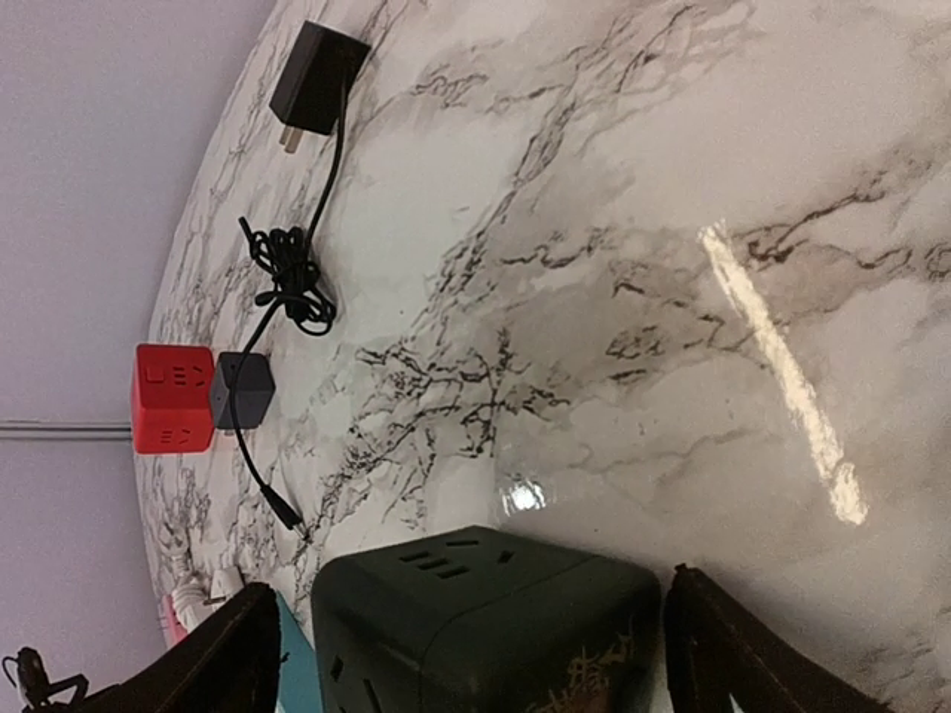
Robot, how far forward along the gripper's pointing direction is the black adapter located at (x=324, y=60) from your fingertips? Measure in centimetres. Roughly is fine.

17 cm.

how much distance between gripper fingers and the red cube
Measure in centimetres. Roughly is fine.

31 cm.

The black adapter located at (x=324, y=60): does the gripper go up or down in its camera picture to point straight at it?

Up.

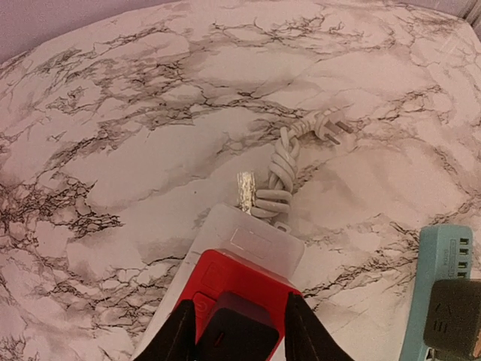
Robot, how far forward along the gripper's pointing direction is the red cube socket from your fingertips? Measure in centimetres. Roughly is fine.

3 cm.

